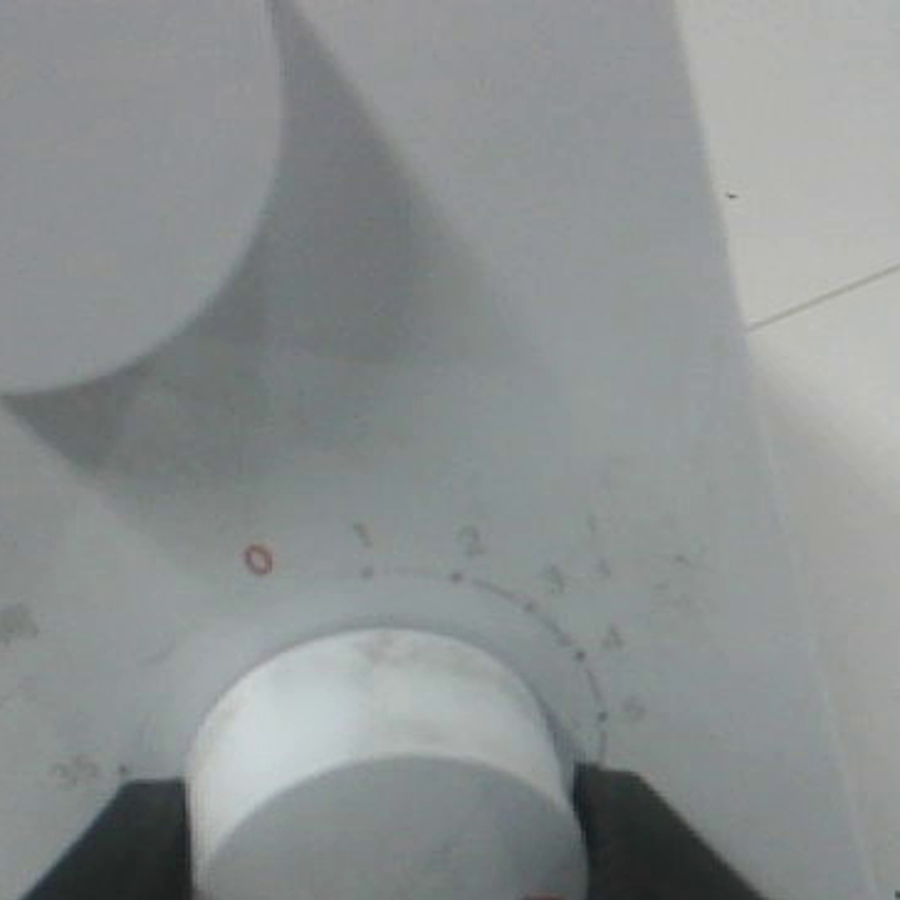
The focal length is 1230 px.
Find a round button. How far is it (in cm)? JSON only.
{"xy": [386, 839], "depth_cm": 10.6}
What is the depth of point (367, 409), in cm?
10.5
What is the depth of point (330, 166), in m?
0.10
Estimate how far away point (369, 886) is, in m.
0.11
